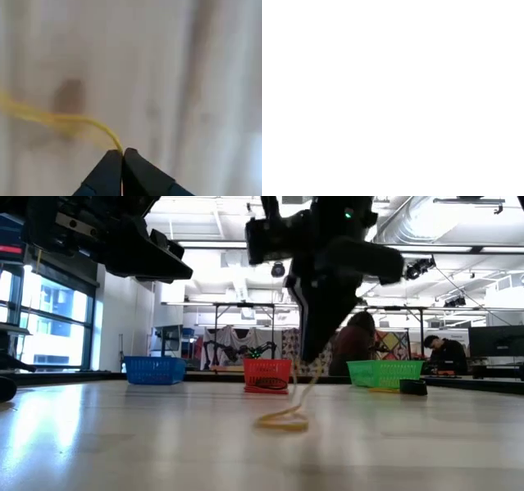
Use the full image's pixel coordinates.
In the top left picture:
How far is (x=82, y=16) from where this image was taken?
0.441 feet

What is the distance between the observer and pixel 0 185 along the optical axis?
0.129m

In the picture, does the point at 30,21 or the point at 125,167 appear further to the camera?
the point at 30,21

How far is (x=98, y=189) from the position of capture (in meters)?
0.067

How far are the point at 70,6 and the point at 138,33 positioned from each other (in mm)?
38

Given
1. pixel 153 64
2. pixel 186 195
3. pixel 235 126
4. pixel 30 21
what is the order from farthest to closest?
pixel 235 126
pixel 153 64
pixel 30 21
pixel 186 195

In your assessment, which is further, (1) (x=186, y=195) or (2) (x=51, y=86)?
(2) (x=51, y=86)

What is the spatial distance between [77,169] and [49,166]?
0.015 metres

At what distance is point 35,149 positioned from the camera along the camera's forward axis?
133 mm

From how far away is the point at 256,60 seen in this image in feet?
0.563

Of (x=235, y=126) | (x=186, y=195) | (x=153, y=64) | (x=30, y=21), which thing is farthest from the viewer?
(x=235, y=126)

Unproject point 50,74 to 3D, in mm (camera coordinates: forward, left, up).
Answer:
(132, 41, 12)

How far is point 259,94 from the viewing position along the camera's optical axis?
0.175m

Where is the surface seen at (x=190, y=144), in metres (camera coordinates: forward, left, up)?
(0.164, -0.035, -0.029)

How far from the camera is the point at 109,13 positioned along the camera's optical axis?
5.47 inches

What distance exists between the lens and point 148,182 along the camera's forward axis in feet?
0.240

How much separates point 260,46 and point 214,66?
33 mm

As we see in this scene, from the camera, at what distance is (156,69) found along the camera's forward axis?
0.151 m

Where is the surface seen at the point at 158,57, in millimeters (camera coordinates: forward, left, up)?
(150, -14, 22)

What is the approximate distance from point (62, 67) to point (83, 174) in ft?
0.195

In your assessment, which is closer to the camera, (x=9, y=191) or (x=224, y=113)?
(x=9, y=191)

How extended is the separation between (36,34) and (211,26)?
0.097 meters
